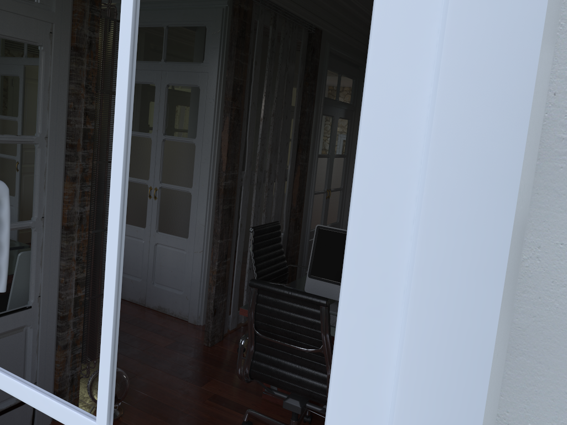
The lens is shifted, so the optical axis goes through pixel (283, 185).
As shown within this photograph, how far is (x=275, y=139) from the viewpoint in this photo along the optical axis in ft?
14.5

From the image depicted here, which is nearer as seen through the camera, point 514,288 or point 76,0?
point 514,288

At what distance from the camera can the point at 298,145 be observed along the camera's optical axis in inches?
191

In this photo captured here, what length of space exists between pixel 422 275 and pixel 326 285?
2.65 m

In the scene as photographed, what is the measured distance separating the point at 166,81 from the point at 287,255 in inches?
81.1

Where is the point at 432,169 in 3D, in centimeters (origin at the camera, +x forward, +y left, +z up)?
(33, -10, 1)

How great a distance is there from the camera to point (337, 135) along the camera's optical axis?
5.74m

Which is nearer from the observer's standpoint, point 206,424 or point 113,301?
point 113,301

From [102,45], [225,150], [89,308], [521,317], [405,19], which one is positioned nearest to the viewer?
[405,19]

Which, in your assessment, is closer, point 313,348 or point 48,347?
point 313,348

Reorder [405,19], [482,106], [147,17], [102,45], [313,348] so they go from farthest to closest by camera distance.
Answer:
[147,17] → [102,45] → [313,348] → [405,19] → [482,106]

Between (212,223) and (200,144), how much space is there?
0.68 m

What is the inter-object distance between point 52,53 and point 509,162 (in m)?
2.59

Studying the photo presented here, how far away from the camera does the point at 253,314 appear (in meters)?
2.46

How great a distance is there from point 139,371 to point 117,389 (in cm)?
66

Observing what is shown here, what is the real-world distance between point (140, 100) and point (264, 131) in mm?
1221

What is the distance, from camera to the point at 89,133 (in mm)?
2702

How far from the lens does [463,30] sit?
0.32 m

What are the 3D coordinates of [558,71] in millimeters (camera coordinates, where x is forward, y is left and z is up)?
(411, -231, 95)

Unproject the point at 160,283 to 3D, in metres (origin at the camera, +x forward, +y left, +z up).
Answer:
(4.50, 1.13, -0.90)

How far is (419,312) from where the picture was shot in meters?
0.34

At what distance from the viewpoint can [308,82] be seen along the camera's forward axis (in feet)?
15.7

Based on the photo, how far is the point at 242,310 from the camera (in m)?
2.81
